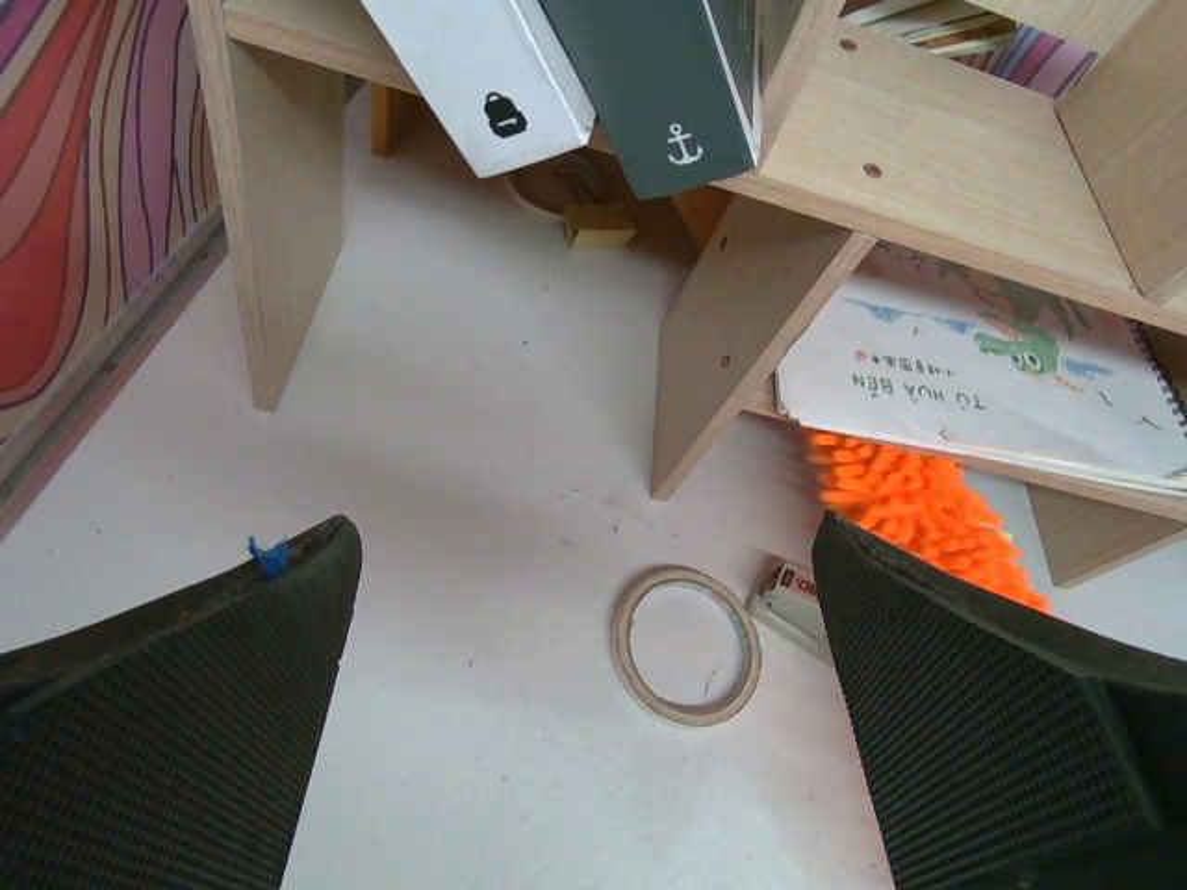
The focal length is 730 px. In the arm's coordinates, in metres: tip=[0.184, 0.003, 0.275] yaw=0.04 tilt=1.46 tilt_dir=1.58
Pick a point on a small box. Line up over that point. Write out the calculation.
Small box: pixel (789, 599)
Spot straight below the gripper: (438, 758)
Error right in the picture ≈ 0.194 m
Error up in the picture ≈ 0.092 m
Picture right, in the arm's axes = (cos(yaw), sin(yaw)) = (cos(0.04), sin(0.04)) = (0.999, 0.040)
Picture up, in the arm's axes = (-sin(yaw), cos(yaw)) = (-0.040, 0.999)
Move = error right × picture right + error up × picture up = 0.194 × (0.999, 0.040) + 0.092 × (-0.040, 0.999) = (0.190, 0.100) m
Goal = tip + move = (0.184, 0.003) + (0.190, 0.100) = (0.374, 0.103) m
Length of the move = √(0.190² + 0.100²) = 0.215 m
Lined up before the move (within 0.02 m)? 0.215 ≥ 0.02, so no
